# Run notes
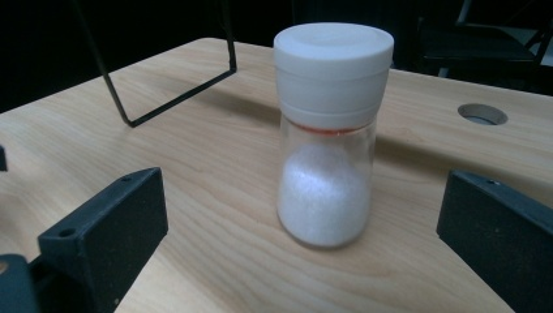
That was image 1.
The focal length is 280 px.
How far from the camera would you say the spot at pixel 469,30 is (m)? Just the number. 1.271
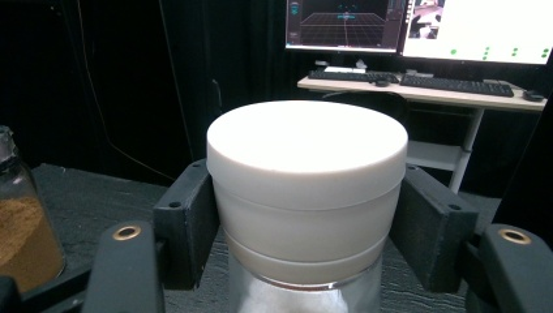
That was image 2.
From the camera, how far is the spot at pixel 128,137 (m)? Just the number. 1.386
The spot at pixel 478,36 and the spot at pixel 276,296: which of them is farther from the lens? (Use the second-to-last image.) spot at pixel 478,36
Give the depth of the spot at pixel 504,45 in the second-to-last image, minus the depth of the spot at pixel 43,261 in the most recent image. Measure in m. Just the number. 0.943
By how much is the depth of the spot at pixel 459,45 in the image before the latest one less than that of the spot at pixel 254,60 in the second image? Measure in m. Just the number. 0.994
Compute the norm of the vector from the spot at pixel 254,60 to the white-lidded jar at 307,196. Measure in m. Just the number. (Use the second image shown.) 2.185
